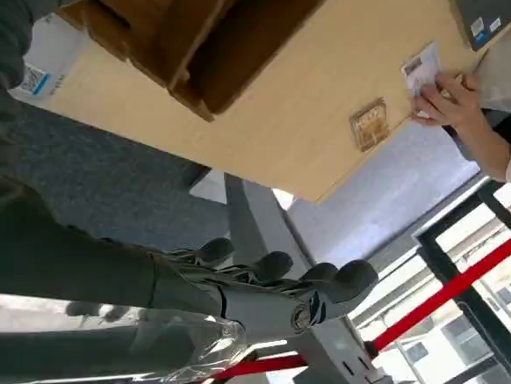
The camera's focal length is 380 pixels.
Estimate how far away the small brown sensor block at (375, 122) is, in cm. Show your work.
Physical size ~ 5.7 cm
Edges: (354, 136), (387, 115)
Size in pixels = sqrt((387 - 354)**2 + (136 - 115)**2) = 39 px
Depth = focal length * physical size / size in pixels = 380 * 5.7 / 39 = 55.5 cm
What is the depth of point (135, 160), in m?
1.396
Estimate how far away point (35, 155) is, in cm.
119.3
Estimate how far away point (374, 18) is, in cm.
41.0
